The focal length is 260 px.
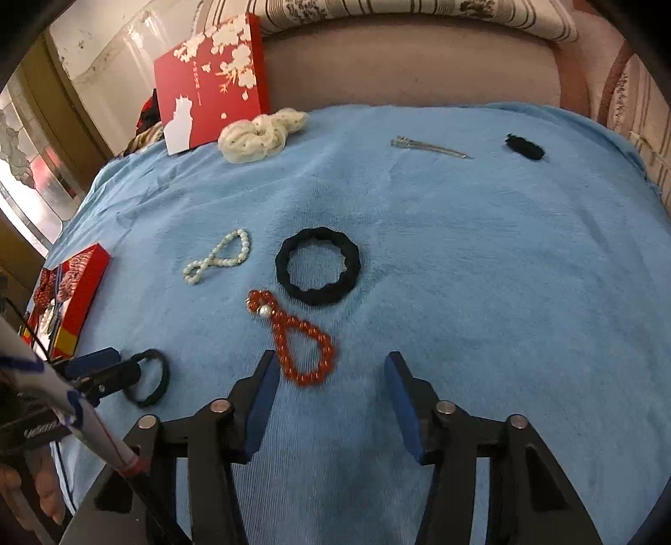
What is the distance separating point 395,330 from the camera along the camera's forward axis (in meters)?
0.14

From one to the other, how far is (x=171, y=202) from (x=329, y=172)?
0.21m

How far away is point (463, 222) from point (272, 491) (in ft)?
0.69

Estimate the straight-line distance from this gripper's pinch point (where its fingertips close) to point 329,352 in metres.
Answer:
0.009

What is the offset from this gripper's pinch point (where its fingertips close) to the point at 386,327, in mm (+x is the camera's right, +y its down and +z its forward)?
(30, -16, 11)

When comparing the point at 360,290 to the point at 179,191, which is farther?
the point at 179,191

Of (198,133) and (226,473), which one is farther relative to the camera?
(198,133)

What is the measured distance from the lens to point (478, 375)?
0.372 feet

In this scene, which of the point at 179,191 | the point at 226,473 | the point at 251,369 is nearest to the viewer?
the point at 226,473

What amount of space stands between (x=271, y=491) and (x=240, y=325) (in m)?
0.11

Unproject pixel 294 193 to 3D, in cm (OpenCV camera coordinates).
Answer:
(-3.3, -8.4, 21.4)

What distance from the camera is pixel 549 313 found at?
0.378 feet

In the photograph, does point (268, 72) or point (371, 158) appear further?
point (268, 72)

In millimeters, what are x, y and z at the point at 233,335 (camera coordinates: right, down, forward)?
(-64, 30, 159)

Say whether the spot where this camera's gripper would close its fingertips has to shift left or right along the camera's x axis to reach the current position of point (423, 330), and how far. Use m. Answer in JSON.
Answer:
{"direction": "right", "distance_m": 0.050}

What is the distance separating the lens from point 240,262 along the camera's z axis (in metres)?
0.19

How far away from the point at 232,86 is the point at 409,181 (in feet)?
1.13

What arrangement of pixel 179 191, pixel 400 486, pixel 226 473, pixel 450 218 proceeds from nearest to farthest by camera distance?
pixel 226 473 < pixel 400 486 < pixel 450 218 < pixel 179 191

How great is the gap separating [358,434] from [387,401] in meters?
0.02

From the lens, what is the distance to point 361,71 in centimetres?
32.0

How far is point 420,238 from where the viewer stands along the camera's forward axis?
0.17 meters

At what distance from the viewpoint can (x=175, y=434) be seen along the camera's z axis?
60 mm

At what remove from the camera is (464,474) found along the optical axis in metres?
0.05

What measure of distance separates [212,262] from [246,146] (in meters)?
0.18

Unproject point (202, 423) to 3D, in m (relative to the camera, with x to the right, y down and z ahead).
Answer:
(-0.039, 0.040, 0.063)

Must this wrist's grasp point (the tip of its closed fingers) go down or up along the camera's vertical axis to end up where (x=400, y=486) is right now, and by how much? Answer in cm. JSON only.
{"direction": "down", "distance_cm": 5.7}

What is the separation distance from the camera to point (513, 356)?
0.11 metres
